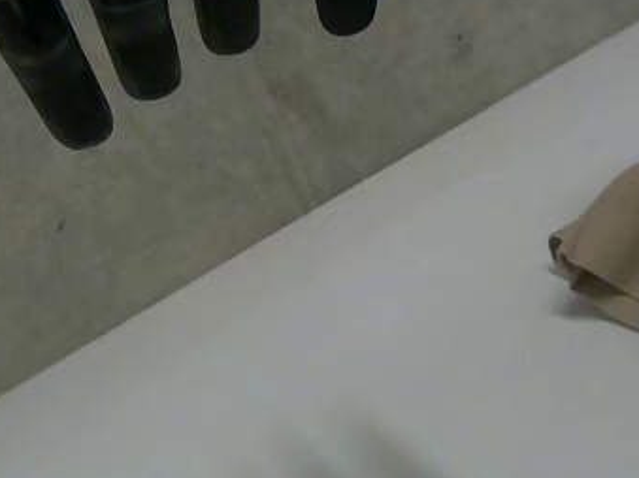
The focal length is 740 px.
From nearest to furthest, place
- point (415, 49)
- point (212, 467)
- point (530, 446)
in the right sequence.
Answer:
1. point (530, 446)
2. point (212, 467)
3. point (415, 49)

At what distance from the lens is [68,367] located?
62.2 cm

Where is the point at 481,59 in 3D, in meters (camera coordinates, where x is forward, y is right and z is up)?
(0.769, 0.167, 0.184)

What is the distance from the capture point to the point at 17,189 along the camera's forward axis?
0.63 metres

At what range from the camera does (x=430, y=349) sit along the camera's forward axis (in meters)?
0.36

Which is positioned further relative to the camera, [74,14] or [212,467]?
[74,14]

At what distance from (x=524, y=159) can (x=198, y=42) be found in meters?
0.30

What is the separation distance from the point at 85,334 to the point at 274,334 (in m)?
0.26

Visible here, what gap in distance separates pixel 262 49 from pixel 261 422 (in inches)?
16.23

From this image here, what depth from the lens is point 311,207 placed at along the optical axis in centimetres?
72.6

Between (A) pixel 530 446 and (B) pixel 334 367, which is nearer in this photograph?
(A) pixel 530 446

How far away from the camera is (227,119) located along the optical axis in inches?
27.04

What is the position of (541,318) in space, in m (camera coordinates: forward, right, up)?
(0.339, 0.104, -0.038)

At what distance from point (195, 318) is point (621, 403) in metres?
0.39

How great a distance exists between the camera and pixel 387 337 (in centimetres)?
39.7

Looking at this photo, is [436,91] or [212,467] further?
[436,91]

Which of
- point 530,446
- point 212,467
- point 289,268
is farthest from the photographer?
point 289,268

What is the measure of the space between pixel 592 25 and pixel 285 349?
0.57 m

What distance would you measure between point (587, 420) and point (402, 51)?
0.54 m

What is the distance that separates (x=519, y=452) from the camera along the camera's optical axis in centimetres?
26.0

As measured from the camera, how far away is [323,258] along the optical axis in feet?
1.91

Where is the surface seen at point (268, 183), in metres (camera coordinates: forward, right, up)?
(0.708, -0.047, 0.051)

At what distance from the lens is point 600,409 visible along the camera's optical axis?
261 mm
